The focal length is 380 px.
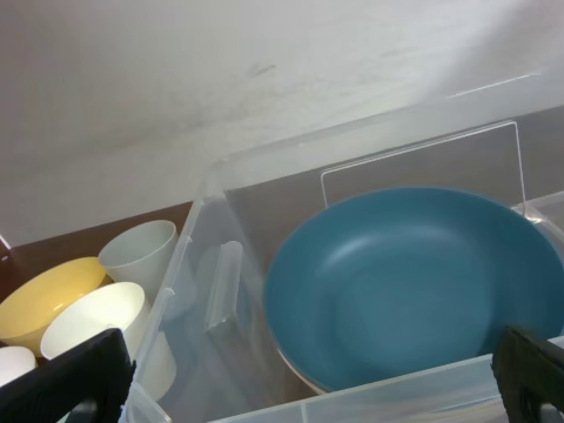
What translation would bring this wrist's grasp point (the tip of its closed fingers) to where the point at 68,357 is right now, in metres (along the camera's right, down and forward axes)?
(-0.050, -0.005, -0.015)

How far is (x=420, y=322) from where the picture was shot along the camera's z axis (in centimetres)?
26.7

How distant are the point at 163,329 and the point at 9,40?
57.2cm

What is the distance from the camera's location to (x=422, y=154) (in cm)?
35.0

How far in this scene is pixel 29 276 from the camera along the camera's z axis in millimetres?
588

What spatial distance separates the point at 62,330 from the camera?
0.981ft

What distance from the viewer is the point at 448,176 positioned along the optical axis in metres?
0.36

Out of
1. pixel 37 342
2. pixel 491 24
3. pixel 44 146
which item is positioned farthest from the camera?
pixel 44 146

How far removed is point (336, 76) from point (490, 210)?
0.34 meters

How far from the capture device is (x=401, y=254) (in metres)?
0.32

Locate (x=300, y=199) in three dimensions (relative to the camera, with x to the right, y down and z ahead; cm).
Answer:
(1.8, -1.2, 37.0)

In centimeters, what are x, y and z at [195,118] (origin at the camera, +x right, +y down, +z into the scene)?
(-13.0, -14.2, 59.5)

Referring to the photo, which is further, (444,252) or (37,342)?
(37,342)

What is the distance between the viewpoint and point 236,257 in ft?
0.95

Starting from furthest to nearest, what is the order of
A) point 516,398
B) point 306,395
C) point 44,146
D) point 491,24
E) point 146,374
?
point 44,146 → point 491,24 → point 306,395 → point 146,374 → point 516,398

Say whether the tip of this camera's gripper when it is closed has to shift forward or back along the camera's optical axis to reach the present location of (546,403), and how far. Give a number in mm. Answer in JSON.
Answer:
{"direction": "back", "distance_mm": 23}

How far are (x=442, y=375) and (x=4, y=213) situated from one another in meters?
0.76

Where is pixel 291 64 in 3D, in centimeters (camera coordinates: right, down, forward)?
(1.6, -21.4, 55.3)

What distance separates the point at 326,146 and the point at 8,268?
56.9 cm

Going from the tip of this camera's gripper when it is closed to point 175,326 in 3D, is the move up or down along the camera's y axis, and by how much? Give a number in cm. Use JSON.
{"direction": "down", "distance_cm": 2.4}

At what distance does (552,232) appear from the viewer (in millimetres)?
333

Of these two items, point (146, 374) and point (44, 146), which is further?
point (44, 146)

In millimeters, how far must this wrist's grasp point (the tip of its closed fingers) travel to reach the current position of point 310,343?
178

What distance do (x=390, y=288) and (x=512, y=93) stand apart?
210 mm

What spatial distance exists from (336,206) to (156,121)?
1.240ft

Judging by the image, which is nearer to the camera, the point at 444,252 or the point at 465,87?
the point at 444,252

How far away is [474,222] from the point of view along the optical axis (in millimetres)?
300
